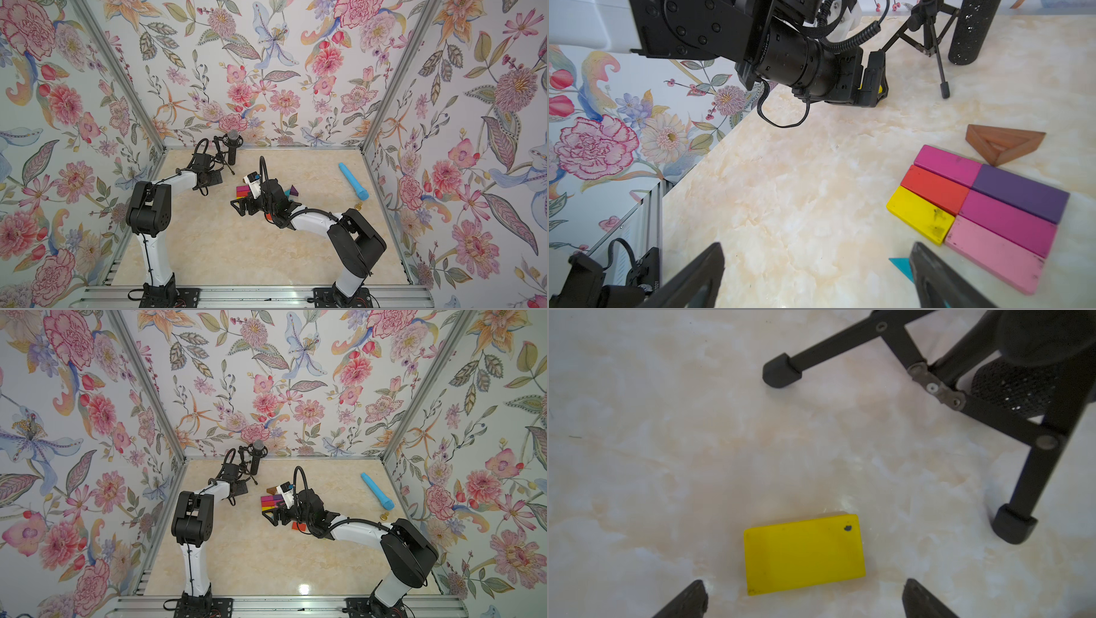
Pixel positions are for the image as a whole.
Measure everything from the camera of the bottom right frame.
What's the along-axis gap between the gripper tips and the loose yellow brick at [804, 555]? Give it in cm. 1.3 centimeters.
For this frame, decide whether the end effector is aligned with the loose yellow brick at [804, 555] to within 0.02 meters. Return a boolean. True
